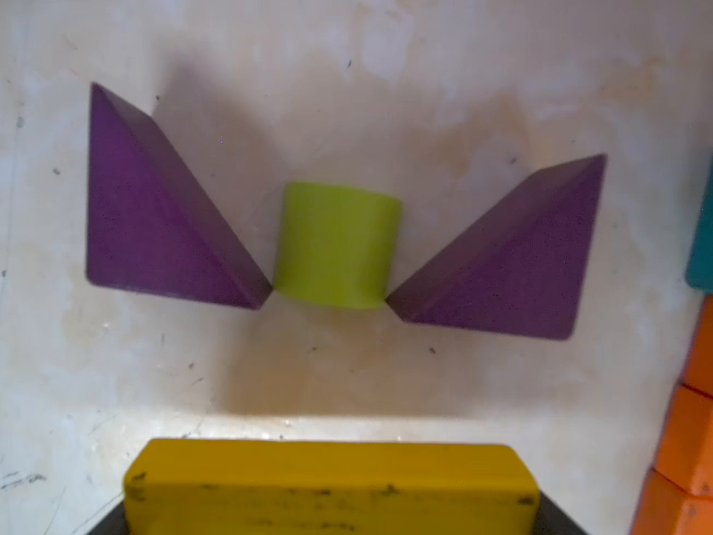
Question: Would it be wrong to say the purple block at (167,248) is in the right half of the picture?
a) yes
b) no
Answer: a) yes

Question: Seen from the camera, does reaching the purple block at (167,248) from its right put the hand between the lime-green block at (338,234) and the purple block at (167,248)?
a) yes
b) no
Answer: a) yes

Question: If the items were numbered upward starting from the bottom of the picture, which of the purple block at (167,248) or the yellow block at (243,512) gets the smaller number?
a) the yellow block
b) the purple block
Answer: a) the yellow block

